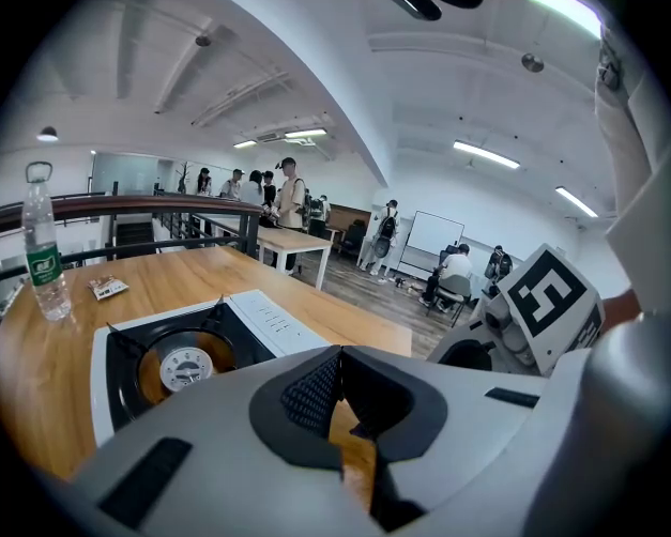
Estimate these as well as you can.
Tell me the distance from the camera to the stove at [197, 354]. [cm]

16 centimeters from the camera.

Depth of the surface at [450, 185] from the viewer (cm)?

The camera is 310 centimeters from the surface at [450, 185].

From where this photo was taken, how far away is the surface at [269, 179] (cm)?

269 centimeters, roughly.

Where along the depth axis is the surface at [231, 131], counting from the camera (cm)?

359 centimeters.

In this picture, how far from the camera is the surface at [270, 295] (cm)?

48 centimeters or so.

